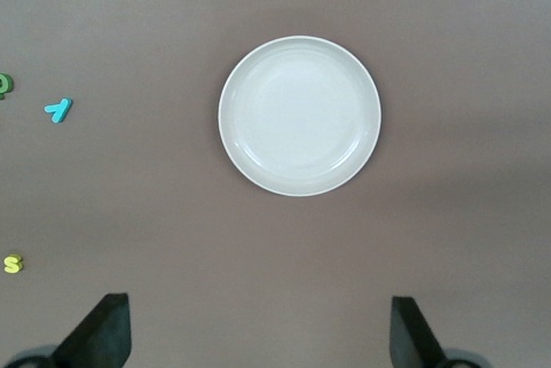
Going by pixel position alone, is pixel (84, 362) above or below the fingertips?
below
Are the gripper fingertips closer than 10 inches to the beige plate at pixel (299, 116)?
no
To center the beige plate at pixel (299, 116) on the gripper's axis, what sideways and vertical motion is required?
0.9 inches to the right, 1.9 inches up
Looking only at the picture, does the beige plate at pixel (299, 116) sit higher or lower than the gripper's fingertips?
higher
